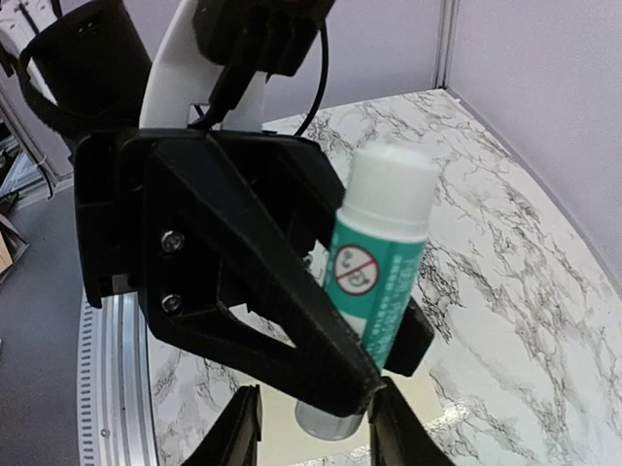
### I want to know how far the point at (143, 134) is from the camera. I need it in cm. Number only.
8.7

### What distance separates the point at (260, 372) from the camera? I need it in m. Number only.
0.077

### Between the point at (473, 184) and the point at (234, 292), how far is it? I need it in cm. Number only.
52.8

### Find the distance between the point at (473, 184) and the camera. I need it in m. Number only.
0.532

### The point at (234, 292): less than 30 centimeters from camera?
yes

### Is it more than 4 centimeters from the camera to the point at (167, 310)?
yes

